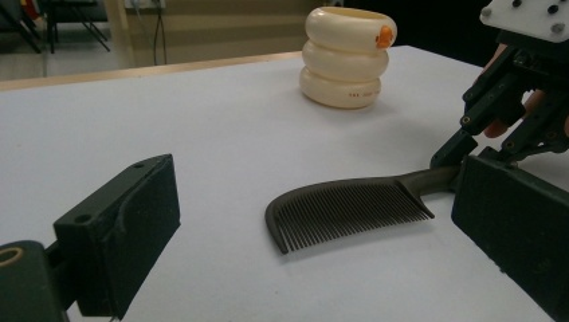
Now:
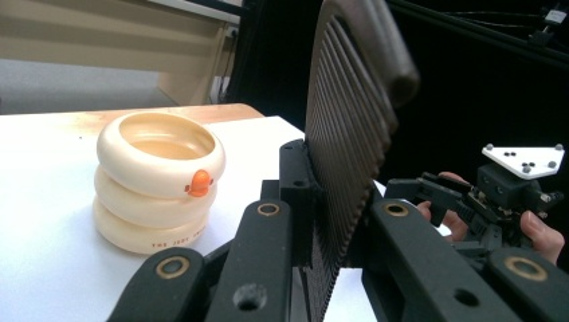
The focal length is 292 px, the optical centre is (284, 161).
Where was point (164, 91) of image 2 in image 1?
hidden
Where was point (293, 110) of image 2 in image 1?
hidden
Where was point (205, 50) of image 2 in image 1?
hidden
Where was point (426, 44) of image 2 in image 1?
out of view
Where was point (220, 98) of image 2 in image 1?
hidden
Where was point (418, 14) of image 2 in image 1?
out of view
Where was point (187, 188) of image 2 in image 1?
[377, 39]
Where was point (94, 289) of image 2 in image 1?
[317, 122]
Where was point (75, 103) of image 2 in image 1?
hidden
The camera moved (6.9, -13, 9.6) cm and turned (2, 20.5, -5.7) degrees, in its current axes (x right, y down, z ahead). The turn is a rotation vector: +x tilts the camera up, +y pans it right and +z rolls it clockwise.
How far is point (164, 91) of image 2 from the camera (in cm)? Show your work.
Same point in image 1: hidden, so can't triangulate
Depth ≈ 212.0 cm
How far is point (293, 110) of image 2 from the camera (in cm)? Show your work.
Same point in image 1: hidden, so can't triangulate
Depth ≈ 145.2 cm
